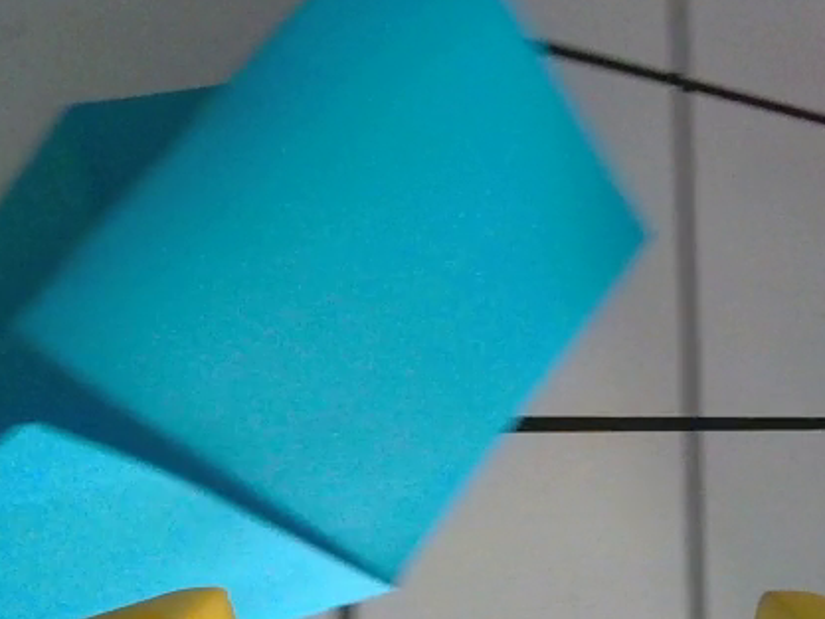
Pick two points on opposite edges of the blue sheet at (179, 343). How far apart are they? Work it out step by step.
True size ≈ 11.2 cm
Edges: (47, 136), (345, 604)
Size in the image = √((345 - 47)² + (604 - 136)²) = 555 px
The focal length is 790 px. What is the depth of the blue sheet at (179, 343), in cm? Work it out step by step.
Distance = focal length × true size / size in the image = 790 × 11.2 / 555 = 15.9 cm
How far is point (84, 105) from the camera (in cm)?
15.5
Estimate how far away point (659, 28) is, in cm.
22.8
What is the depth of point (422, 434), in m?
0.169
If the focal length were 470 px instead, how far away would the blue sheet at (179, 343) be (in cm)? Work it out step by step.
Distance = focal length × true size / size in the image = 470 × 11.2 / 555 = 9.5 cm
